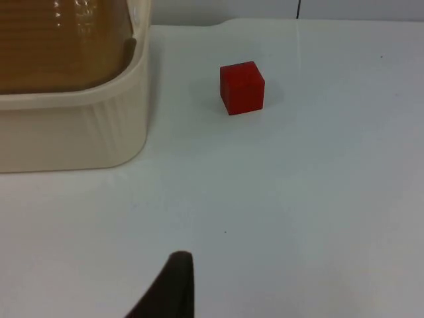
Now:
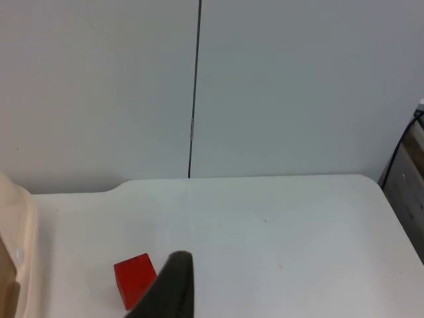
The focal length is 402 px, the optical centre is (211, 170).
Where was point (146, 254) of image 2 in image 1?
[252, 62]
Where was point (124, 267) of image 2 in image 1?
[231, 69]
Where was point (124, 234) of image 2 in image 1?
[228, 60]
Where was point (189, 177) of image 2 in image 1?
[297, 18]
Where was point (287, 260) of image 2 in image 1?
[405, 91]
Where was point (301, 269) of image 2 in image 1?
[421, 99]
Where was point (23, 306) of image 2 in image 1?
[139, 57]
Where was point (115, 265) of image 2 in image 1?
[222, 68]
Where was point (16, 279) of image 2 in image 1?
[133, 37]
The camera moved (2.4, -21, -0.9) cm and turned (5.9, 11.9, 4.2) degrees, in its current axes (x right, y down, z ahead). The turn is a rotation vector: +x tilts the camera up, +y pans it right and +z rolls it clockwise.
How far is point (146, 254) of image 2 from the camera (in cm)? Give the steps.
Same point in image 1: (252, 62)
Lens distortion: small
With the camera's turn undone = (252, 62) rotated by (-5.9, -11.9, -4.2) degrees = (162, 106)
Parallax in y = 106 − 254 = -148 px
Pixels from centre = 106 − 170 = -64 px
Depth = (focal length × move down − pixels from centre × move ahead) / parallax = (402 × (-21) − (-64) × (-0.9)) / (-148) = (-8442 − 57.6) / (-148) = -8499.6 / (-148) = 57.4 cm
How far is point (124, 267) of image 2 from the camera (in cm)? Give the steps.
Same point in image 1: (231, 69)
Lens distortion: small
With the camera's turn undone = (231, 69) rotated by (-5.9, -11.9, -4.2) degrees = (141, 113)
Parallax in y = 113 − 267 = -154 px
Pixels from centre = 113 − 170 = -57 px
Depth = (focal length × move down − pixels from centre × move ahead) / parallax = (402 × (-21) − (-57) × (-0.9)) / (-154) = (-8442 − 51.3) / (-154) = -8493.3 / (-154) = 55.2 cm
